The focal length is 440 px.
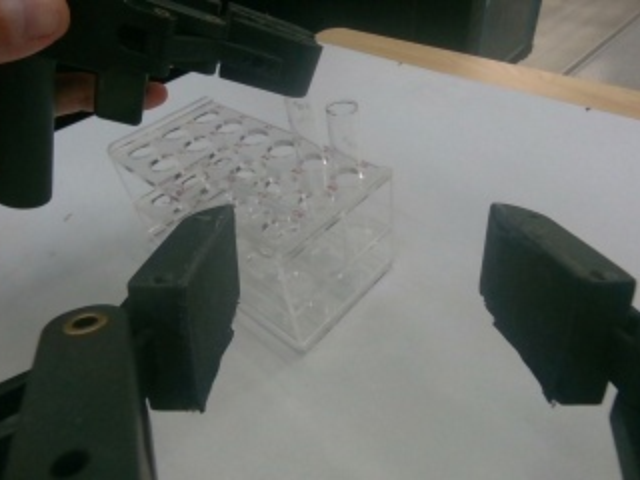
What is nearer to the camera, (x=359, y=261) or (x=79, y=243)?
(x=359, y=261)

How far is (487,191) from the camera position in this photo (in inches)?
12.21

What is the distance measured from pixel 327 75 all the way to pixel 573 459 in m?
0.42

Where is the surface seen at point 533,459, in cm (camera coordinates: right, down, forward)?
(9.0, 9.2, 18.0)

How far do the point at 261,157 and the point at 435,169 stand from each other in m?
0.15

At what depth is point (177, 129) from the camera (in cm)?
28.0

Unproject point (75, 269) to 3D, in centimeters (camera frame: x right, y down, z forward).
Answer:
(-16.5, 2.0, 29.6)

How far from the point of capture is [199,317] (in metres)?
0.08

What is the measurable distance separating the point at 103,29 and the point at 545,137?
0.33 meters

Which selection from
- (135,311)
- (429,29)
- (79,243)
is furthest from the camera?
(429,29)

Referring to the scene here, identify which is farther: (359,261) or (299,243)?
(359,261)

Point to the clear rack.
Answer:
(289, 223)

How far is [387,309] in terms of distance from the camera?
0.24m

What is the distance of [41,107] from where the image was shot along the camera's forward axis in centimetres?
18.0

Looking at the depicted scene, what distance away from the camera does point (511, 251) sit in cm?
9.0

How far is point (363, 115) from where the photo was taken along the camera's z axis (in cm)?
40.7

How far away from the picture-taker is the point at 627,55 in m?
2.00

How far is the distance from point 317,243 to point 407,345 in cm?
7.2
